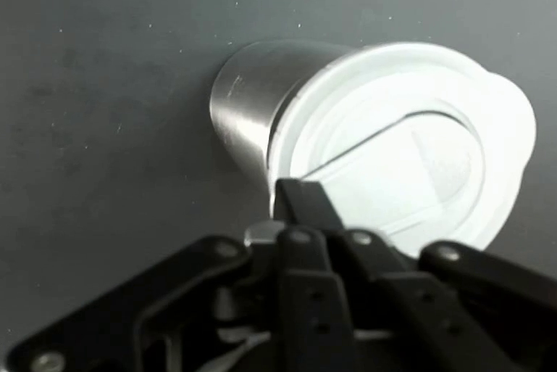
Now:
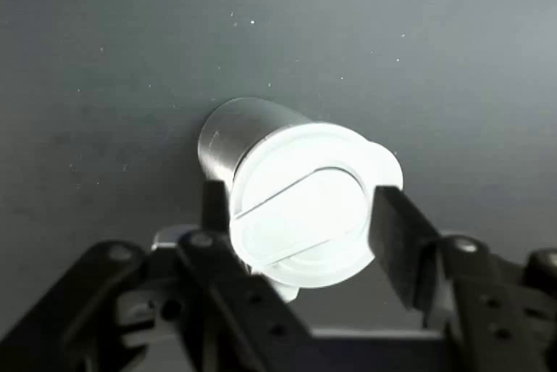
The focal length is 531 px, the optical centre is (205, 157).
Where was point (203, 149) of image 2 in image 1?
[218, 103]
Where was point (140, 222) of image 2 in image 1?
[138, 195]
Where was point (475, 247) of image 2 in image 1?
on the gripper
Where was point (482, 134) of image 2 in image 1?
out of view
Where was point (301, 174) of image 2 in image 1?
[384, 121]
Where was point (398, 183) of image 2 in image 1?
[530, 137]
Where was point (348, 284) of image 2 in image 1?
hidden
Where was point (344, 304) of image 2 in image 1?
hidden
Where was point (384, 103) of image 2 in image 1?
hidden
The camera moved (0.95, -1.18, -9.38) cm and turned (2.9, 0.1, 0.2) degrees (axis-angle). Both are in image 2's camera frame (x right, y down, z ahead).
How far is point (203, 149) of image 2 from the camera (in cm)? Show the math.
In image 1: (218, 103)
Lens distortion: small
Without the rotation = (218, 103) rotated by (-2.9, -0.1, -0.2) degrees = (217, 130)
Disparity in y = 130 - 149 = -19 px
Pixels from centre = 130 - 157 = -27 px
Depth = (focal length × move down - pixels from centre × move ahead) / disparity = (531 × (-1.18) - (-27) × (-9.38)) / (-19) = (-626.58 - 253.26) / (-19) = -879.84 / (-19) = 46.3 cm
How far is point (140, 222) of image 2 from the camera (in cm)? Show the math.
In image 1: (138, 195)
Lens distortion: small
Without the rotation = (138, 195) rotated by (-2.9, -0.1, -0.2) degrees = (137, 222)
Disparity in x = 137 - 140 = -3 px, too small to triangulate
Estimated depth ≈ 51.2 cm
